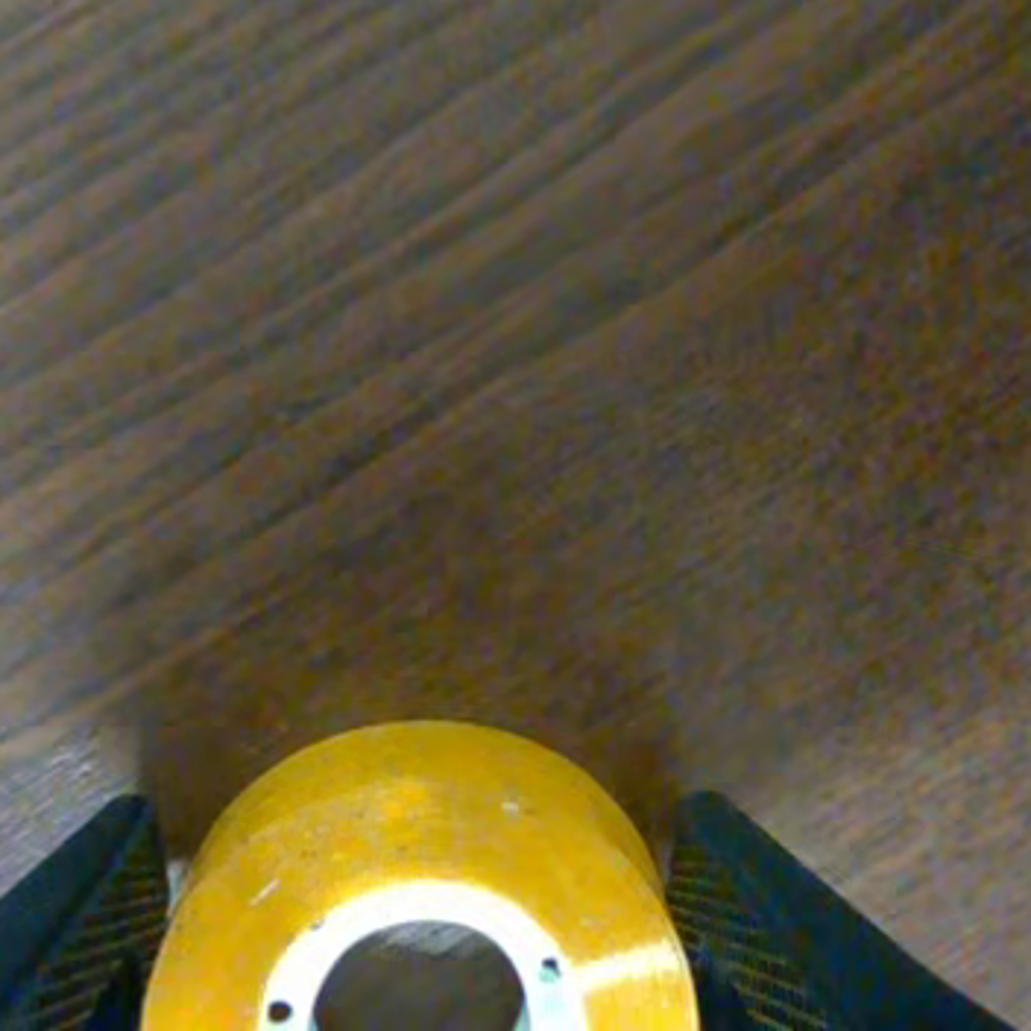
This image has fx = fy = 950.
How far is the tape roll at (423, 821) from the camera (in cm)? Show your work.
Actual size: about 4.2 cm
Opposite edges: (188, 875), (657, 875)
Size in pixels = 657 - 188 = 469 px
Depth = focal length * actual size / size in pixels = 950 * 4.2 / 469 = 8.5 cm
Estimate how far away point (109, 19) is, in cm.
9.2
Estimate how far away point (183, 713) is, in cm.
10.0
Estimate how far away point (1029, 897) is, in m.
0.10
